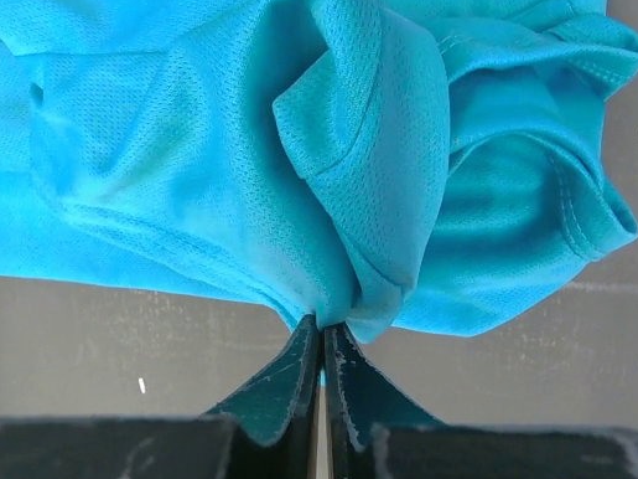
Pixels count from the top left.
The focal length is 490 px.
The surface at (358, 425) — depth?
69 mm

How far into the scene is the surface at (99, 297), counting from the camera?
234 mm

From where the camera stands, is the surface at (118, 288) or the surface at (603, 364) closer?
The surface at (603, 364)

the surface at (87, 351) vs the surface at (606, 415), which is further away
The surface at (87, 351)

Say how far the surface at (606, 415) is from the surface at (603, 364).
24 mm

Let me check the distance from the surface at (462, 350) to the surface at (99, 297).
171 mm

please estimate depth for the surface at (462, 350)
207 mm

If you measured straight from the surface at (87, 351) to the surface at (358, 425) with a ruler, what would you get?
211 mm

